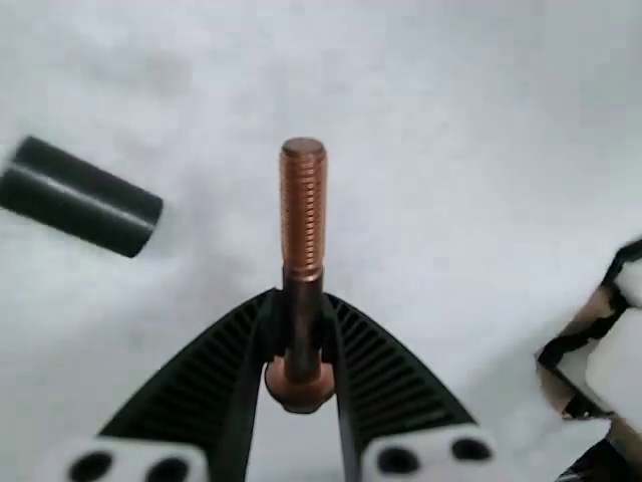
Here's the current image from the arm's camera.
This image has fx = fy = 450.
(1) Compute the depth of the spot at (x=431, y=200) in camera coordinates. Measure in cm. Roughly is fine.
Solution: 16 centimetres
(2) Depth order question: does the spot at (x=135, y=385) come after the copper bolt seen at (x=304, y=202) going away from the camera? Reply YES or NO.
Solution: YES
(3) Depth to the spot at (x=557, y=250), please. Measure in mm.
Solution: 191 millimetres
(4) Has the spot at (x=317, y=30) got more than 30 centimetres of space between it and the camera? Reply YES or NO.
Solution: NO
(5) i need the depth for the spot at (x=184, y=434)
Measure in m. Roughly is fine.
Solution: 0.08 metres
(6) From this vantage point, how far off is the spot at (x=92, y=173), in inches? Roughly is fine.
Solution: 4 inches
